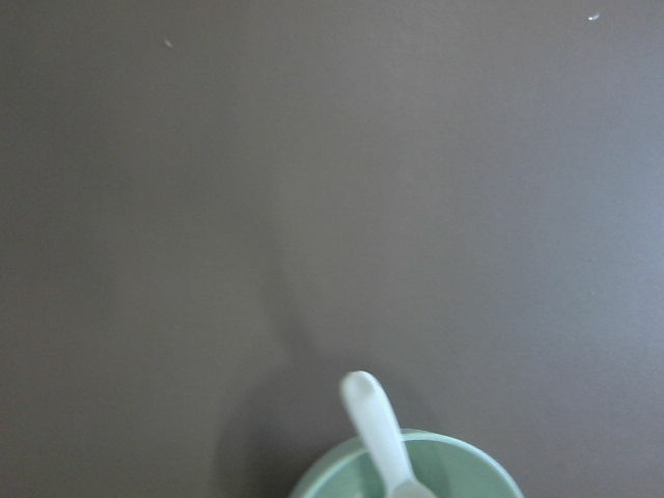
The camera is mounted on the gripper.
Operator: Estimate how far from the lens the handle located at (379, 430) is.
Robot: 0.252m.
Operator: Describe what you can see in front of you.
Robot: I see a mostly empty, dark greyish-brown surface with a couple of tiny pale specks near the top. At the bottom edge, a round container is partly in view with a utensil handle sticking up out of it. A soft shadow stretches across the surface beside them, and the right side of the surface is more brightly lit.
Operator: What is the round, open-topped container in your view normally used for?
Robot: Holding food or drink
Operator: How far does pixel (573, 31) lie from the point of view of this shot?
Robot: 0.327m.
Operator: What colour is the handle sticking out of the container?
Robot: White
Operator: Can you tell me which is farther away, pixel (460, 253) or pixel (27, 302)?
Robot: Pixel (460, 253).
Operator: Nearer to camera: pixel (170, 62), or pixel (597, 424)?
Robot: Pixel (170, 62).
